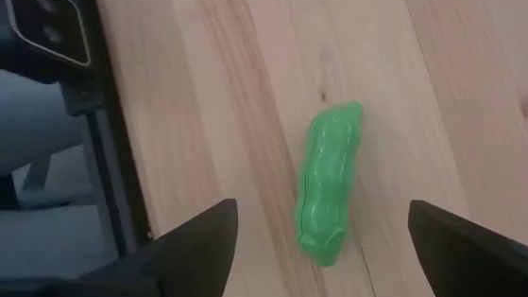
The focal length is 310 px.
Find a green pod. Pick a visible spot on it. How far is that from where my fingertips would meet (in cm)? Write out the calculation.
Where the fingertips would meet: pixel (331, 212), depth ≈ 10.9 cm
Green pod: pixel (326, 172), depth ≈ 15.7 cm
Ahead = object depth − fingertip depth = 15.7 − 10.9 = 4.8 cm
Right of the fingertips ≈ 0.2 cm
Down from the fingertips ≈ -1.2 cm
Straight-line distance = √(ahead² + right² + down²) = √(4.8² + 0.2² + (-1.2)²) = 5.0 cm
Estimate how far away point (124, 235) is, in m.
0.188
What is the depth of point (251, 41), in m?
0.194
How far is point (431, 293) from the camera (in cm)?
17.7
